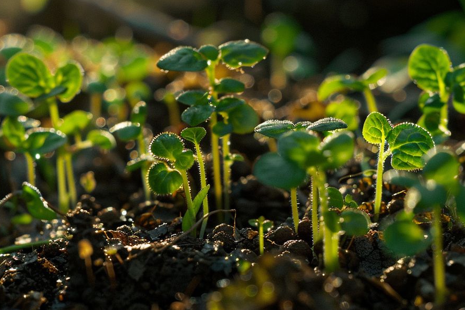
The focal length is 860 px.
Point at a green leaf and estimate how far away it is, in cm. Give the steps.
Pixel: (182, 60)
Edges: (157, 61), (207, 61)
Apparent span = 207 − 157 = 50 px
Actual span ≈ 1.5 cm
Depth = focal length × actual span ÷ apparent span = 860 × 1.5 ÷ 50 = 25.8 cm
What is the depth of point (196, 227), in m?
0.264
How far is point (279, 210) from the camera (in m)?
0.290
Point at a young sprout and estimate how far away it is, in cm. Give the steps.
Pixel: (213, 102)
Edges: (213, 45), (226, 205)
Apparent span = √((226 − 213)² + (205 − 45)²) = 161 px
Actual span ≈ 4.8 cm
Depth = focal length × actual span ÷ apparent span = 860 × 4.8 ÷ 161 = 25.6 cm
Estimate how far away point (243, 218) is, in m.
0.288
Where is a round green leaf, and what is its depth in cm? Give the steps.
Pixel: (278, 172)
Edges: (254, 164), (303, 180)
Apparent span = √((303 − 254)² + (180 − 164)²) = 52 px
Actual span ≈ 1.3 cm
Depth = focal length × actual span ÷ apparent span = 860 × 1.3 ÷ 52 = 21.5 cm
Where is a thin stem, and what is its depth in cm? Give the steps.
Pixel: (437, 258)
Edges: (435, 206), (440, 303)
Apparent span = √((440 − 435)² + (303 − 206)²) = 97 px
Actual span ≈ 2.4 cm
Depth = focal length × actual span ÷ apparent span = 860 × 2.4 ÷ 97 = 21.3 cm
